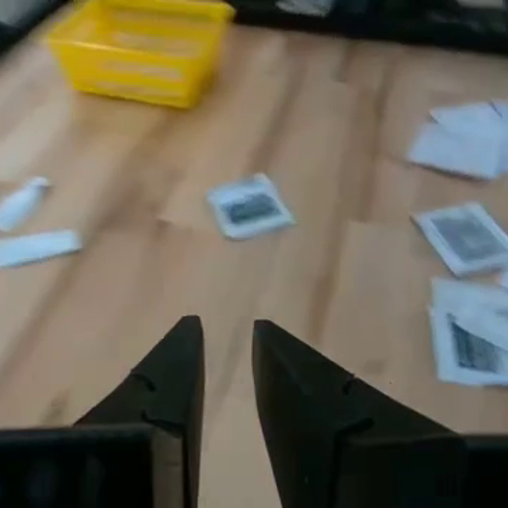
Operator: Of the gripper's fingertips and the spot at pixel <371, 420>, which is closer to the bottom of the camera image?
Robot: the spot at pixel <371, 420>
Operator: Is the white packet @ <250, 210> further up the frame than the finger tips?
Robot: yes
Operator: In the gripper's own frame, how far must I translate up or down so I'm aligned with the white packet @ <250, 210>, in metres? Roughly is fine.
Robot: down: 0.03 metres
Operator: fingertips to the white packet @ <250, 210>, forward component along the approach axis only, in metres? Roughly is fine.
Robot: 0.23 metres
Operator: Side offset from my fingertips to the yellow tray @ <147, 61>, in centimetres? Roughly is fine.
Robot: left: 5 centimetres
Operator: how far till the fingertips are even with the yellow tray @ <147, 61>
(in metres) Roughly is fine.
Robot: 0.33 metres
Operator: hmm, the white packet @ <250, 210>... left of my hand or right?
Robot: right
